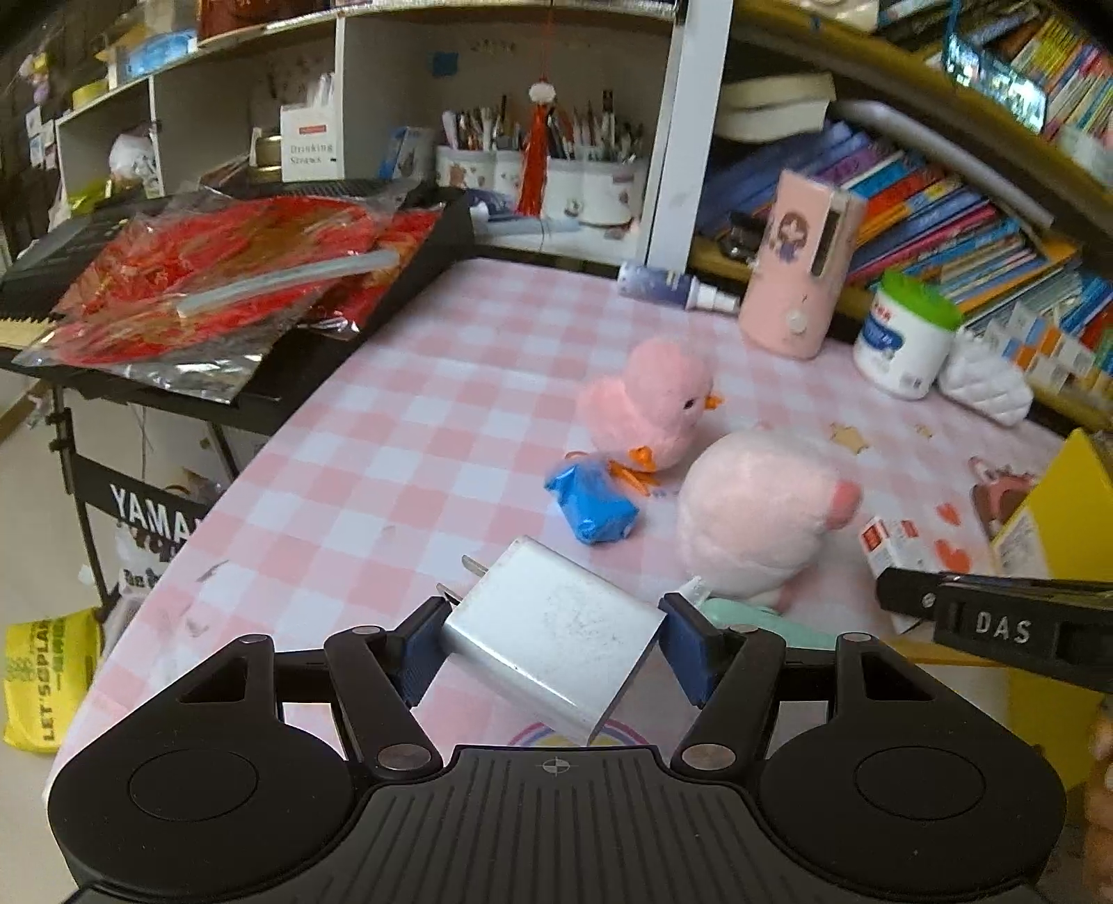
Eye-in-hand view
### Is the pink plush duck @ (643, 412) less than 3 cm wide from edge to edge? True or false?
false

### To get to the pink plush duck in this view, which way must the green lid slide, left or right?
left

